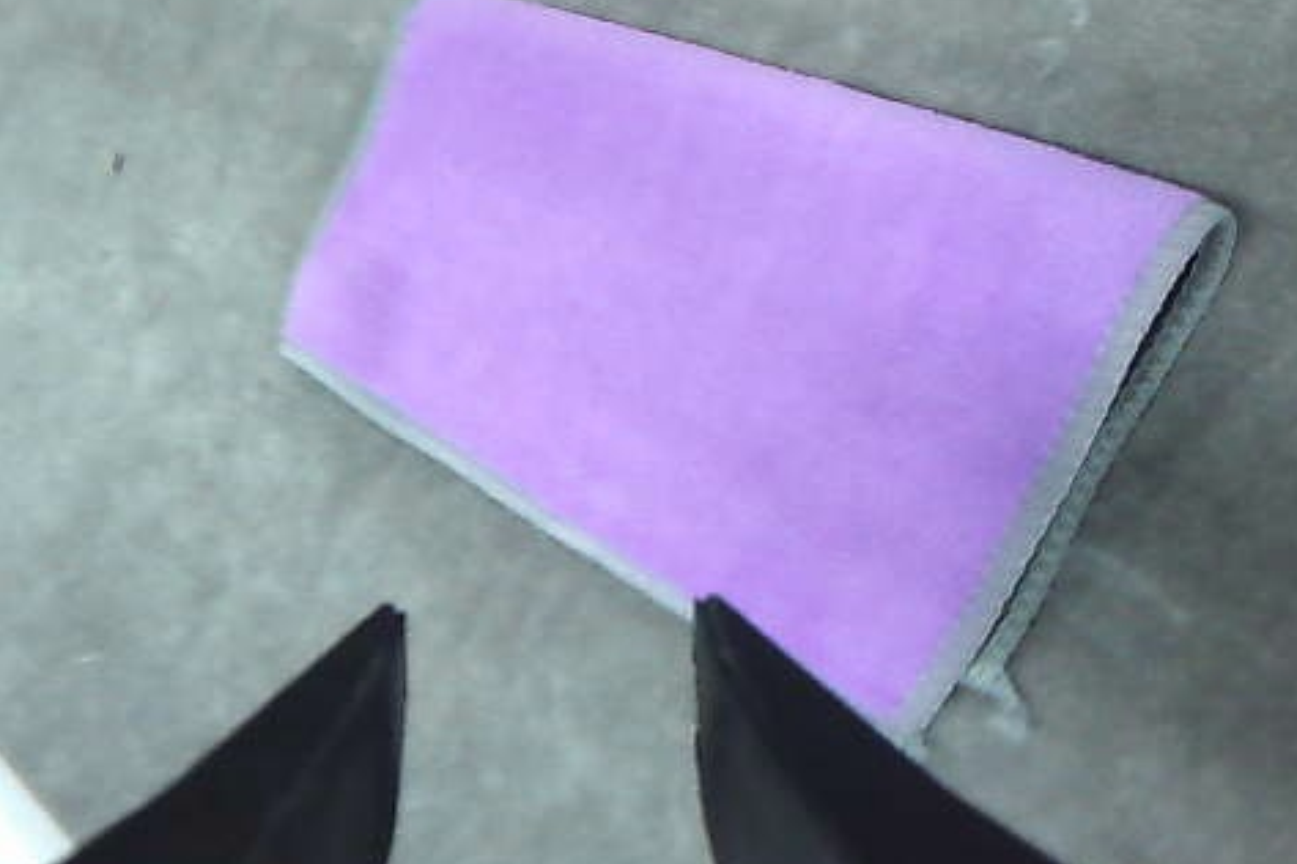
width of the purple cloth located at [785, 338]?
Around 12.7 cm across.

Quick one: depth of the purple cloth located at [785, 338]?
Maybe 28.9 cm.

